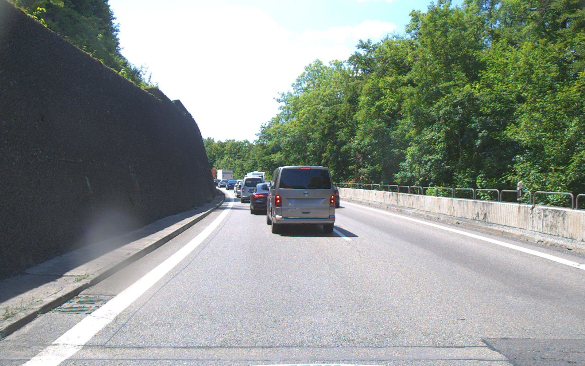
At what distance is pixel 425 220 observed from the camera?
63.3 feet

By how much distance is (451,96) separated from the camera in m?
27.8

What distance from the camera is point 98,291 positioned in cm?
686

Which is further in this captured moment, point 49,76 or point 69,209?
point 49,76

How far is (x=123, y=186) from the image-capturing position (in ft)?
44.6

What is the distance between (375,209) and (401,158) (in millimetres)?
18171

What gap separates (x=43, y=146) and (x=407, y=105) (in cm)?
2650

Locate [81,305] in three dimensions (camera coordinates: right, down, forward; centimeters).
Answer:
(-261, 144, 618)

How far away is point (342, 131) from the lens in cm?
5610

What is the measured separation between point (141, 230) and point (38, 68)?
509 centimetres

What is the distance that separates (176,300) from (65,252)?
360 centimetres

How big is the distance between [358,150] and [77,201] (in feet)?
173

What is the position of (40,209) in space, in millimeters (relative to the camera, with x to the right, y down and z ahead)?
(-4281, 423, 8473)

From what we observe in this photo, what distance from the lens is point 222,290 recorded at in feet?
22.8

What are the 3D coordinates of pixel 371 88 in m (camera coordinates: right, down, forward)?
(7.51, -8.56, 46.79)

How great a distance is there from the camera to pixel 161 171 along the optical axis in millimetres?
19270

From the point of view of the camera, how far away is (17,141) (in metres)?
8.30

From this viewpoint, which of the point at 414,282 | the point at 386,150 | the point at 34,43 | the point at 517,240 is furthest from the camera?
the point at 386,150

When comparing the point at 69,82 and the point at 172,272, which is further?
the point at 69,82

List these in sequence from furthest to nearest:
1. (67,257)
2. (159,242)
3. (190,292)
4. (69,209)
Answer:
(159,242), (69,209), (67,257), (190,292)

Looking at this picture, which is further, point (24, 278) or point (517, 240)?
point (517, 240)

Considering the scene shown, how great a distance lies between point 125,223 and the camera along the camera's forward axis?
508 inches

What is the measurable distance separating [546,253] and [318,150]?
224 feet
